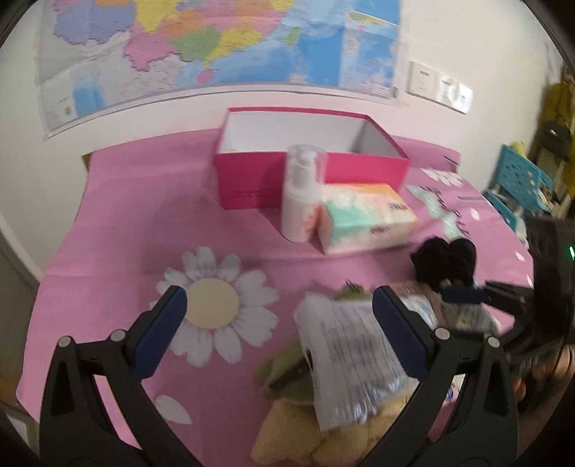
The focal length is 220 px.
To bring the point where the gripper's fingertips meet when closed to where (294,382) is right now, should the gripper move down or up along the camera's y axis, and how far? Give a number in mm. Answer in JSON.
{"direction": "down", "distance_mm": 56}

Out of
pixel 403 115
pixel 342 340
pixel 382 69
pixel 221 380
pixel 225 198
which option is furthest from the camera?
pixel 403 115

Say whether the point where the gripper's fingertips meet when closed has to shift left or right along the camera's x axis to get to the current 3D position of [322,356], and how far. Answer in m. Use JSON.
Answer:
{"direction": "right", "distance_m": 0.024}

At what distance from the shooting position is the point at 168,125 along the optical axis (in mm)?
404

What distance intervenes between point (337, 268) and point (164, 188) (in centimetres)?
31.9

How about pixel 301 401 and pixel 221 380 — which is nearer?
pixel 301 401

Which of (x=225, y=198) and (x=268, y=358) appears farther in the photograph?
(x=225, y=198)

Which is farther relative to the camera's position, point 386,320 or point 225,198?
point 225,198

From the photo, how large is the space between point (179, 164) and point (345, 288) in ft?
1.311

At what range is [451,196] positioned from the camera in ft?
1.252

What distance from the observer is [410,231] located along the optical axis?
0.258 m

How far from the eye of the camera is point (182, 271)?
23.6 centimetres

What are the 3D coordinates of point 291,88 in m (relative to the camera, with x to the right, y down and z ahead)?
(0.025, -0.278, 0.387)

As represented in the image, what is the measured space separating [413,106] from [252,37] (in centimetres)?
40.7

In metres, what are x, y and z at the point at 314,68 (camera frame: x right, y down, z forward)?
(0.072, -0.316, 0.359)

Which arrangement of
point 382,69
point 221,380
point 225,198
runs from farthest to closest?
1. point 382,69
2. point 225,198
3. point 221,380

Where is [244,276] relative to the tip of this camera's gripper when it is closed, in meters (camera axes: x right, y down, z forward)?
(-0.037, 0.022, 0.108)

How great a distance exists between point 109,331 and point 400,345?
0.260m

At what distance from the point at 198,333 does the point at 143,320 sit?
5.33 inches

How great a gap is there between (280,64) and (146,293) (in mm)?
442

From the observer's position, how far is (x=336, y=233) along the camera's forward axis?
0.768ft

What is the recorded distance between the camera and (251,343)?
0.605ft

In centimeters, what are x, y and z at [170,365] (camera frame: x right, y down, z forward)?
(-10.1, 13.0, 15.7)

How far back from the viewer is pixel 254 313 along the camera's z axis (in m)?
0.208

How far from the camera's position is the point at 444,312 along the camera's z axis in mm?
183

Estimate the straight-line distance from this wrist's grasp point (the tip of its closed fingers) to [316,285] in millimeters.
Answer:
117

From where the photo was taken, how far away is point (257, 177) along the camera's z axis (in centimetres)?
28.4
